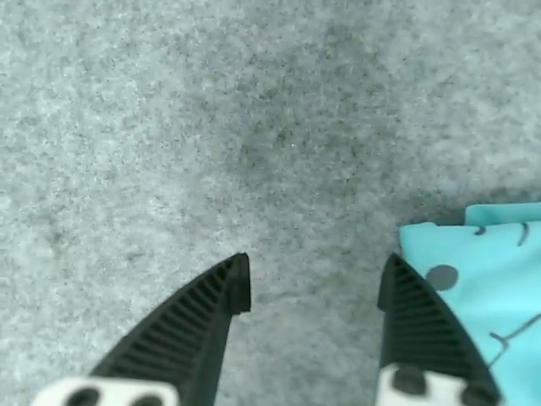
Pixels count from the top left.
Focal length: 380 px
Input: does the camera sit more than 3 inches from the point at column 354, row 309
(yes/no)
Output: yes
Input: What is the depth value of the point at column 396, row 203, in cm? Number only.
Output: 15.4
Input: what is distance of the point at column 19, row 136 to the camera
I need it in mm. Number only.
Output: 153
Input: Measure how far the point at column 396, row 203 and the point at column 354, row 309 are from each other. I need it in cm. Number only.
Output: 4.8
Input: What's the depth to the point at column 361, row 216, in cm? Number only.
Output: 15.5
